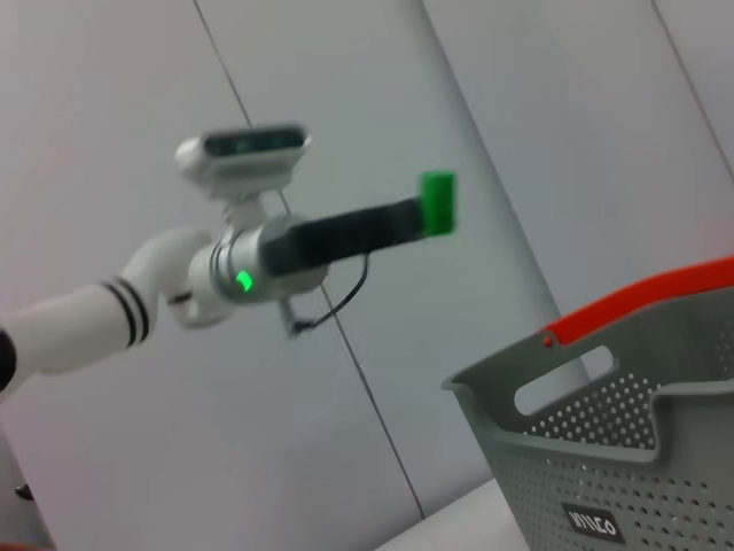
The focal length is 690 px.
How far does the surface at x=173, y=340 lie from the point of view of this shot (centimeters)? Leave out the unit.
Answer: 82.9
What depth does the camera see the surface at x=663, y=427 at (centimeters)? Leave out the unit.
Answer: 33.2
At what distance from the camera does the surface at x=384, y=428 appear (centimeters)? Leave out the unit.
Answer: 89.1
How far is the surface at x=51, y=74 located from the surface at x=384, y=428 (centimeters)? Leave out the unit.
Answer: 58.7
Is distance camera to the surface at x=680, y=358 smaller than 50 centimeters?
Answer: Nope
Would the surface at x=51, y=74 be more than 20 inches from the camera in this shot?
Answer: Yep
